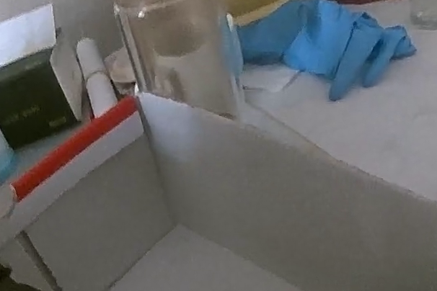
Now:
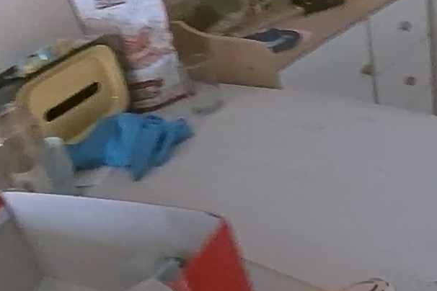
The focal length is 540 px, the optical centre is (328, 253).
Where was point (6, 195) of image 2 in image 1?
[141, 97]
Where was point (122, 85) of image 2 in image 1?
out of view
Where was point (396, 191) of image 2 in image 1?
out of view
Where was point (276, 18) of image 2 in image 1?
out of view
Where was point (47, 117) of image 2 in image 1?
out of view
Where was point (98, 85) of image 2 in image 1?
out of view
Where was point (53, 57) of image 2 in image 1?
out of view
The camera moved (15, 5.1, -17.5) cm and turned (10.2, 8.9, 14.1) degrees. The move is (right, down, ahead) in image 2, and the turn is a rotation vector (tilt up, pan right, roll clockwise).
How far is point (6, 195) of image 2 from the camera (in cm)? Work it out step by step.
Match in image 1: (141, 97)
Lens distortion: too large to triangulate
Estimated depth ≈ 45.1 cm
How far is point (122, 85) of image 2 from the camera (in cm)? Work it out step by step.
Match in image 1: out of view, so can't triangulate
Estimated depth ≈ 73.6 cm
